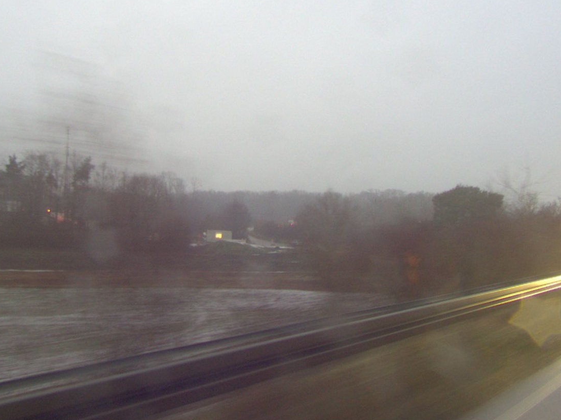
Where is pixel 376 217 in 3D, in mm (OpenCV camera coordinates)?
(2018, 157, 11532)

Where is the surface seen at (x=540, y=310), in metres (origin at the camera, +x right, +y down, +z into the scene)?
(4.71, 1.80, 10.33)

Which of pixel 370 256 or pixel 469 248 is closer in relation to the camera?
pixel 370 256

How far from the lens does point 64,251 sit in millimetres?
6397

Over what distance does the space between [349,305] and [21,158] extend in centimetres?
660

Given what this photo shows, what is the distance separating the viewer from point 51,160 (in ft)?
20.6

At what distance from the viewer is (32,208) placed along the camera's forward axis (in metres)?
5.61

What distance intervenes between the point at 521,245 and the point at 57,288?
56.2 feet

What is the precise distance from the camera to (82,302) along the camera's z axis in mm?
6126

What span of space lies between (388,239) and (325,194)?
44.0m

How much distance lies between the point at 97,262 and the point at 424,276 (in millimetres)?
8105

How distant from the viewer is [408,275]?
11585 millimetres

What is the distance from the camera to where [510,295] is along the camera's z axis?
813cm

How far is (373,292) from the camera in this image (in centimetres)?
1119

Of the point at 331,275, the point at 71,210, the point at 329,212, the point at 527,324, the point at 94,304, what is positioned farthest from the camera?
the point at 329,212

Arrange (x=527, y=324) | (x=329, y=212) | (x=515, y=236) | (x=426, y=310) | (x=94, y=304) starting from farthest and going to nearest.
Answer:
(x=329, y=212), (x=515, y=236), (x=426, y=310), (x=527, y=324), (x=94, y=304)

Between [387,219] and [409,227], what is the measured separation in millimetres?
2170

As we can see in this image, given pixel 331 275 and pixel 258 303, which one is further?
pixel 331 275

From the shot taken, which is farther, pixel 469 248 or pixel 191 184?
pixel 469 248

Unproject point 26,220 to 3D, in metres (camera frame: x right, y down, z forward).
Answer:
(-2.72, 0.11, 5.12)

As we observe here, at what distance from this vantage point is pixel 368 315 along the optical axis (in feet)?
35.0

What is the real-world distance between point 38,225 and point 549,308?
363 inches

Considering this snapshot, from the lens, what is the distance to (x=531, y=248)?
1986 centimetres
